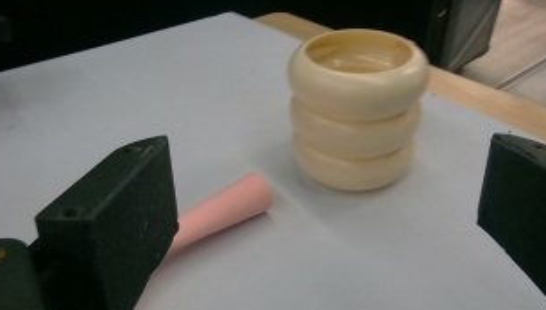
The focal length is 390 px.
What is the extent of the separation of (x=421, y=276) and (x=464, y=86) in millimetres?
309

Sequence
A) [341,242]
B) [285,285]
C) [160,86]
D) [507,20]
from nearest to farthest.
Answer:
[285,285] → [341,242] → [160,86] → [507,20]

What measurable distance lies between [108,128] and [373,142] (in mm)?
269

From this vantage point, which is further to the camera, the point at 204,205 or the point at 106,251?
the point at 204,205

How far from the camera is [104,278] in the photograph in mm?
70

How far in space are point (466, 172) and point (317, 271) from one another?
159 mm

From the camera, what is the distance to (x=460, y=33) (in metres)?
1.61

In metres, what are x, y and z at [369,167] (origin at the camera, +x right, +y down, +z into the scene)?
(0.073, 0.009, 0.287)

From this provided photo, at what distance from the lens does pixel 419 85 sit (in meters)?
0.26

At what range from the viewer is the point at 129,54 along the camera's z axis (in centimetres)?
54.6

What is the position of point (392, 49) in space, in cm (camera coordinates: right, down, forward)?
(9.3, -8.2, 29.8)

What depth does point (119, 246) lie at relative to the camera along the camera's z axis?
0.07m

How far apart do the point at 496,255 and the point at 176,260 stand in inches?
8.42

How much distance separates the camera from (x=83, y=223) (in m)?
0.07

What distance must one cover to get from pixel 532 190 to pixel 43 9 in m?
0.86

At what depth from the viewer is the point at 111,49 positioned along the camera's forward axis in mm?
568

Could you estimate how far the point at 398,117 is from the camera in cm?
26.8

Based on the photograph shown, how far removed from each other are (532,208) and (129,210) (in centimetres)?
8.3

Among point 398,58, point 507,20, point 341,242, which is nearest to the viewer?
point 341,242

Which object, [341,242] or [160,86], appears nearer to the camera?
[341,242]

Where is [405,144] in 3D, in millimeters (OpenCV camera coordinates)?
(101, -8, 289)

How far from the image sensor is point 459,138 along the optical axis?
1.150 feet

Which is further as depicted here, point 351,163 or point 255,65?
point 255,65
